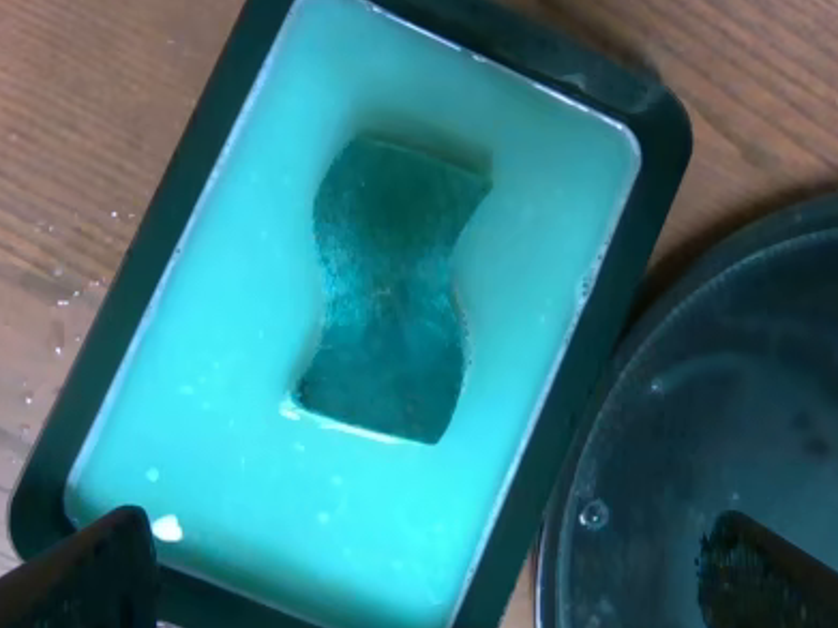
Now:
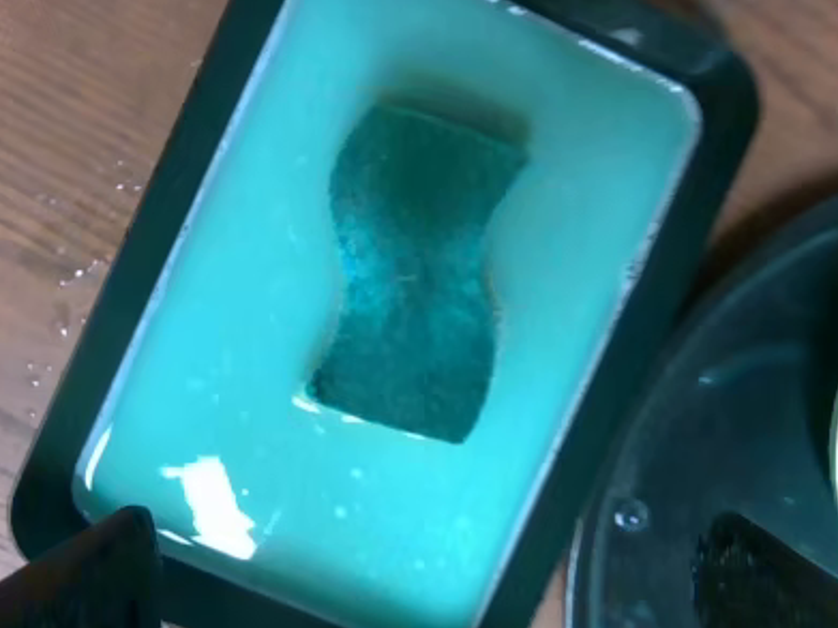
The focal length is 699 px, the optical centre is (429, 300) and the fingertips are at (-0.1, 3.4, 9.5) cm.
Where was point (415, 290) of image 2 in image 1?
[391, 303]
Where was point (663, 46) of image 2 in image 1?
[606, 89]
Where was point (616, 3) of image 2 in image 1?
[564, 52]
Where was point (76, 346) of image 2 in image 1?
[75, 359]
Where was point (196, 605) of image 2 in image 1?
[187, 606]
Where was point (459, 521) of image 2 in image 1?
[434, 521]
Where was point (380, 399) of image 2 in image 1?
[360, 403]
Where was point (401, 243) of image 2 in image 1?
[378, 261]
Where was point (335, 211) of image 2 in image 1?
[318, 233]
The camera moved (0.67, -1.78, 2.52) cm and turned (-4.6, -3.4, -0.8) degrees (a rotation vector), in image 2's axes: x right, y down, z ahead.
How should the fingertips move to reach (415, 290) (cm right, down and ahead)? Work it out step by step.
In image 1: (391, 303)
Lens distortion: small
With the camera's turn undone = (391, 303) rotated by (4.6, 3.4, 0.8) degrees = (433, 247)
Disparity in y = 247 - 290 = -43 px
Pixels from centre = 247 - 300 = -53 px
Depth = (focal length * move down - pixels from centre * move ahead) / disparity = (699 * (-1.78) - (-53) * 2.52) / (-43) = (-1244.22 - (-133.56)) / (-43) = -1110.66 / (-43) = 25.8 cm
Right of the camera = (x - centre x) * depth / focal length = (415 - 429) * 25.8 / 699 = -0.5 cm
Down from the camera = (y - centre y) * depth / focal length = (290 - 300) * 25.8 / 699 = -0.4 cm
From the fingertips = (right, down, depth) - fingertips = (-0.5, -0.4, 25.8) - (-0.1, 3.4, 9.5) = (-0.4, -3.8, 16.3) cm
Between the fingers? no
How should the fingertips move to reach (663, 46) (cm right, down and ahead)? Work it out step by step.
In image 1: (606, 89)
Lens distortion: small
With the camera's turn undone = (606, 89) rotated by (4.6, 3.4, 0.8) degrees = (660, 25)
Disparity in y = 25 - 46 = -21 px
Pixels from centre = 25 - 300 = -275 px
Depth = (focal length * move down - pixels from centre * move ahead) / disparity = (699 * (-1.78) - (-275) * 2.52) / (-21) = (-1244.22 - (-693)) / (-21) = -551.22 / (-21) = 26.2 cm
Right of the camera ≈ 8.9 cm
Down from the camera ≈ -9.7 cm
From the fingertips = (right, down, depth) - fingertips = (8.9, -9.7, 26.2) - (-0.1, 3.4, 9.5) = (9.0, -13.1, 16.7) cm
Between the fingers? no
